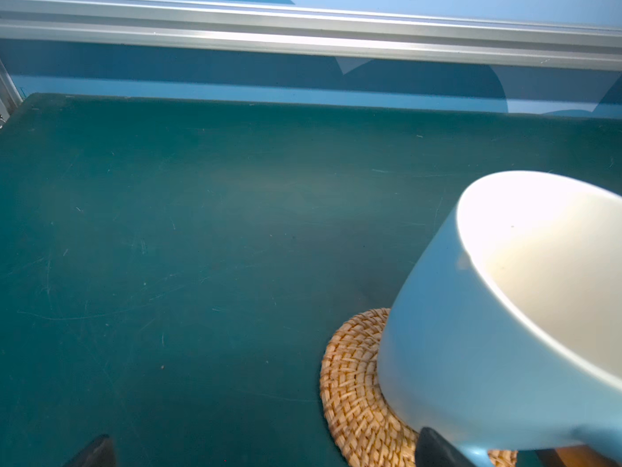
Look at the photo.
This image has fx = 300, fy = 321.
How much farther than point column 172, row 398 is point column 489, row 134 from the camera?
Approx. 22.6 cm.
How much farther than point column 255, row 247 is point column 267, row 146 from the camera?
Approx. 8.1 cm.
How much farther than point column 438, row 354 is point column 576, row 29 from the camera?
Approx. 26.7 cm.
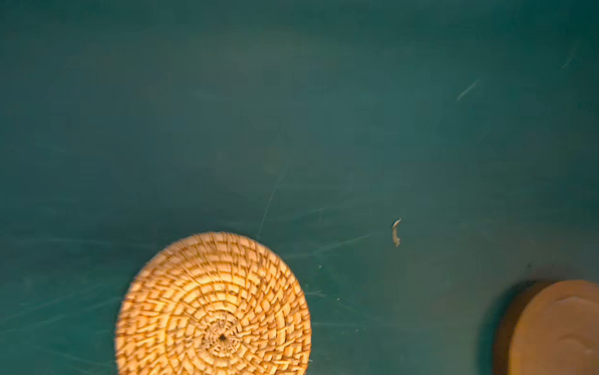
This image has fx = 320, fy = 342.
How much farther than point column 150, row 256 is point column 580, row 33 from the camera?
Approx. 13.5 cm.
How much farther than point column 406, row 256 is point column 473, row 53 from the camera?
Approx. 4.5 cm.
